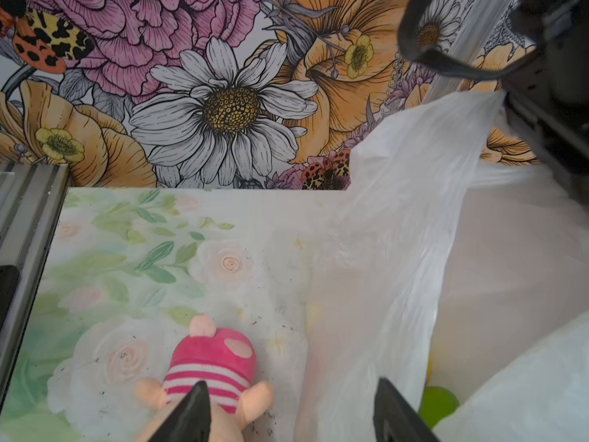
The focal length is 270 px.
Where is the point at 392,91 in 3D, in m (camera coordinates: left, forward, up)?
(-0.208, 0.595, 0.257)

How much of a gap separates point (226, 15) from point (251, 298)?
394 millimetres

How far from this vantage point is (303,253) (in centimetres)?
47.7

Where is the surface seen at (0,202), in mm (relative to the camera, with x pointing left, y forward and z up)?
(428, 390, 25)

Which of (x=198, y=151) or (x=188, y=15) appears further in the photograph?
(x=198, y=151)

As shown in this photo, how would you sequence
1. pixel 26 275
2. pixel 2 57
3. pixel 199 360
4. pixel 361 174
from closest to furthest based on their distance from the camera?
pixel 361 174
pixel 199 360
pixel 26 275
pixel 2 57

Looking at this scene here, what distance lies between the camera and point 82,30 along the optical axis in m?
0.380

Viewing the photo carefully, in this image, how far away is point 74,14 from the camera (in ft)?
1.210

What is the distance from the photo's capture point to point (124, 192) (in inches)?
18.39

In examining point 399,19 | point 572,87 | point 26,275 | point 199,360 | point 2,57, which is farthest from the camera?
point 399,19

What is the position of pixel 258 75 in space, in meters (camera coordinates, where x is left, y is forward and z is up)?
(0.064, 0.487, 0.236)

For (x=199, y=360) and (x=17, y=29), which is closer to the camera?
(x=199, y=360)

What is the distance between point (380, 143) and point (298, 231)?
34.9cm

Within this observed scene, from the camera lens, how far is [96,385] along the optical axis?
0.268 m

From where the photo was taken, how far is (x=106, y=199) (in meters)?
0.445

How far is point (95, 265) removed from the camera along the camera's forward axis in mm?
362

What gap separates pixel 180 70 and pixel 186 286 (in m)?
0.320

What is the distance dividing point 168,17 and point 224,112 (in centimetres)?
14.4

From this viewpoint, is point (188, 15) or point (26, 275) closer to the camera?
point (26, 275)

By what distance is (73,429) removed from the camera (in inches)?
9.39

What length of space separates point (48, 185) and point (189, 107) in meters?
0.257

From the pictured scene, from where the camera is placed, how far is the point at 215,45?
0.439 metres

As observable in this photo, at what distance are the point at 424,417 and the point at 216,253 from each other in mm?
334
